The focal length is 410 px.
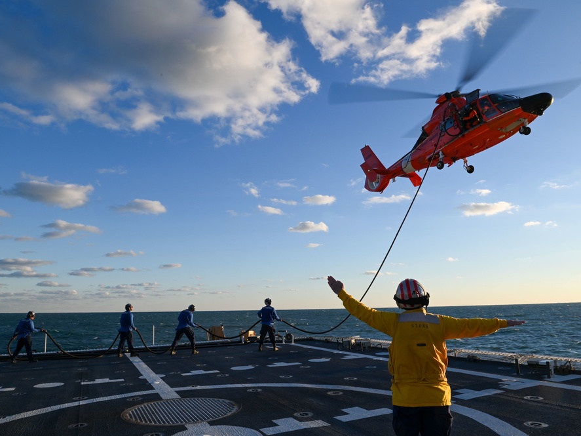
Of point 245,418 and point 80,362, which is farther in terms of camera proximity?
point 80,362

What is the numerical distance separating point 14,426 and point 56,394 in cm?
268

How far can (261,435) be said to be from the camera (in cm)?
648

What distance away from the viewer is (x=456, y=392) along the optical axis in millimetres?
9154

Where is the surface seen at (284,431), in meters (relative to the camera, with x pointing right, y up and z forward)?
(-0.10, -3.48, 6.66)

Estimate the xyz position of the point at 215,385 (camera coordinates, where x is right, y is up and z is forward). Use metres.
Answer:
(-1.96, -4.33, 10.50)

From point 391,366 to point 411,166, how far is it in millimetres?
18477

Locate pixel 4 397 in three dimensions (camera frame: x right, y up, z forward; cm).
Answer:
(-673, -422, 940)

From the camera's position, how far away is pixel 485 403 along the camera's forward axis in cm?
817

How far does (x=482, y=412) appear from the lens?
7.53 metres

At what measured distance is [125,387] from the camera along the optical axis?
10313mm

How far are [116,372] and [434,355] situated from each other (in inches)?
467

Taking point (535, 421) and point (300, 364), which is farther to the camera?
point (300, 364)

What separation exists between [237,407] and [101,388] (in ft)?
14.3

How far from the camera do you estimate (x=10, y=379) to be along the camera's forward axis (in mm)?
11863

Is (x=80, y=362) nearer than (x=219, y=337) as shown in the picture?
Yes

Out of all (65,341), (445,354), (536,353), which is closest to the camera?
(445,354)

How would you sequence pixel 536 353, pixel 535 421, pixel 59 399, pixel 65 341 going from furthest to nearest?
pixel 65 341 → pixel 536 353 → pixel 59 399 → pixel 535 421

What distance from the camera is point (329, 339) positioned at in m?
20.4

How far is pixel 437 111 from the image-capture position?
19.7 meters

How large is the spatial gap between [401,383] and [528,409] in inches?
209

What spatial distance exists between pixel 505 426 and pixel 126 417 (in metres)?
6.68

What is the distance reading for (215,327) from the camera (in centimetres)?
2212
